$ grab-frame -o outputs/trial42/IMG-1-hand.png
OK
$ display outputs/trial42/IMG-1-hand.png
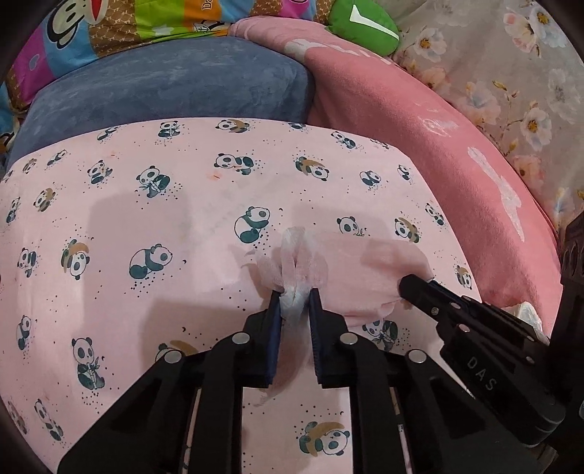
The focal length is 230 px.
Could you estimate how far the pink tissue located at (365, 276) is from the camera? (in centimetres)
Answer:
Approximately 15.5 centimetres.
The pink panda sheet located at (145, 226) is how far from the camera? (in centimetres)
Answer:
Approximately 13.5 centimetres.
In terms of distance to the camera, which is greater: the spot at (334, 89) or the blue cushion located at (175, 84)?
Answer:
I think the spot at (334, 89).
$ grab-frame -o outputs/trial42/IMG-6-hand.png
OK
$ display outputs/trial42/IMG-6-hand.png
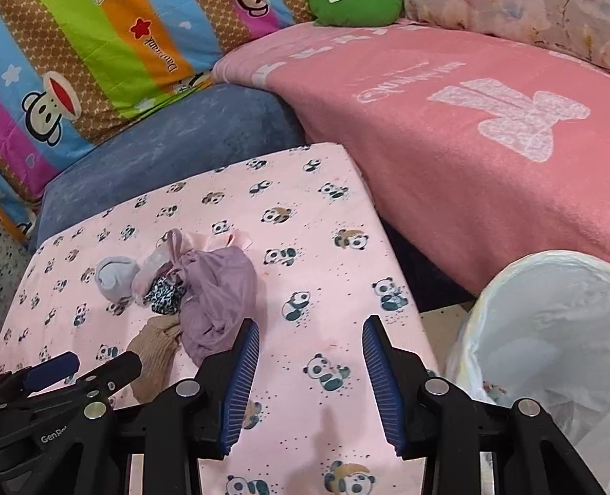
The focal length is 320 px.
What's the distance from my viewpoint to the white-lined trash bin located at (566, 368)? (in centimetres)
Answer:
The depth is 28.9 centimetres.
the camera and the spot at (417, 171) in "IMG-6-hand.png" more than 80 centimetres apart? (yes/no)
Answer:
No
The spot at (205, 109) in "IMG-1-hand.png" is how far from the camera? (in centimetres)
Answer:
It's roughly 34.3 centimetres from the lens.
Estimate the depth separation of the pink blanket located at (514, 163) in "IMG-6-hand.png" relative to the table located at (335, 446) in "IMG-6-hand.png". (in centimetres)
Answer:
My estimate is 10.2 centimetres.
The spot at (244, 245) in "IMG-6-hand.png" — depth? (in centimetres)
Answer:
Around 35.5 centimetres.
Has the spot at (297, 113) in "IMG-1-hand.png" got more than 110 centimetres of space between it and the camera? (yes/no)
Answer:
No
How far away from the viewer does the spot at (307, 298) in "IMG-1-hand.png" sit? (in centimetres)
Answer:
I'd estimate 12.4 centimetres.
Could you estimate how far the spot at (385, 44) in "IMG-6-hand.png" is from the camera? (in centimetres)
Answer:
The depth is 68.2 centimetres.
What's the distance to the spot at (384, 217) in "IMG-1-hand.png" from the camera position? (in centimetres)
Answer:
It's 21.1 centimetres away.
